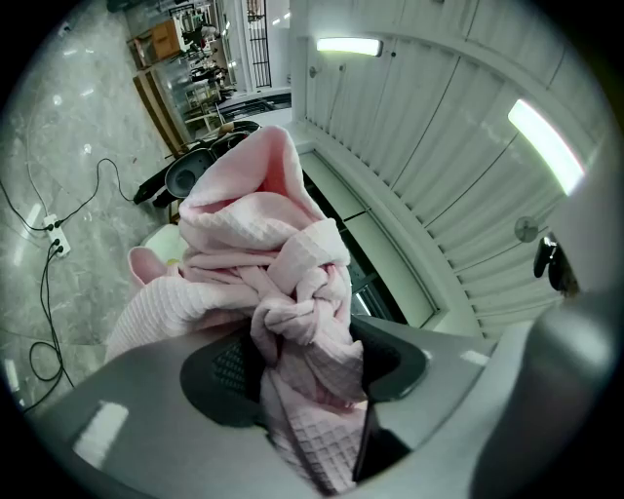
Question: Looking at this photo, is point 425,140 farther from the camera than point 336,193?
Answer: No

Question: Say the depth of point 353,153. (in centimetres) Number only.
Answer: 226

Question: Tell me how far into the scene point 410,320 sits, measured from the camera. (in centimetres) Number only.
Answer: 154

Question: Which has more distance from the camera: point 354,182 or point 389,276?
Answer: point 354,182

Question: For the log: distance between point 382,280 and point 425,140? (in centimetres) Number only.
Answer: 174

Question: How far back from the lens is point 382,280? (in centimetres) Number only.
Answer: 175

